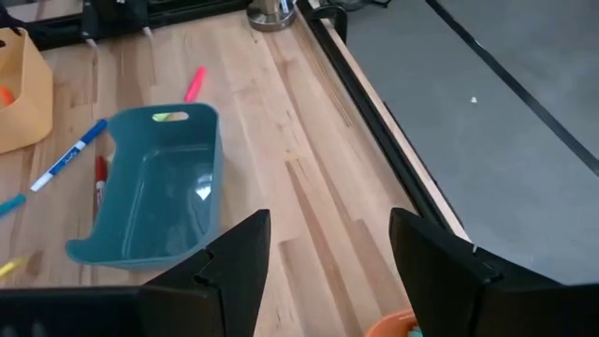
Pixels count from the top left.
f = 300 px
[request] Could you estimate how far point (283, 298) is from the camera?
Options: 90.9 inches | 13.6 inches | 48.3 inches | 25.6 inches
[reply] 13.6 inches
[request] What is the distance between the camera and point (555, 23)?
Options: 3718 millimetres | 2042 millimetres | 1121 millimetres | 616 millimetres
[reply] 2042 millimetres
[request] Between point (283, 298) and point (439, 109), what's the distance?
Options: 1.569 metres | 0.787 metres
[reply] 1.569 metres
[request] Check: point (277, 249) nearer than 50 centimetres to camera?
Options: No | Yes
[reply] Yes
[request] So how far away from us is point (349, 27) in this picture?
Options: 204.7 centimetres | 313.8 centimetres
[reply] 204.7 centimetres
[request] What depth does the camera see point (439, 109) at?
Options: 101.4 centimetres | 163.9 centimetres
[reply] 163.9 centimetres
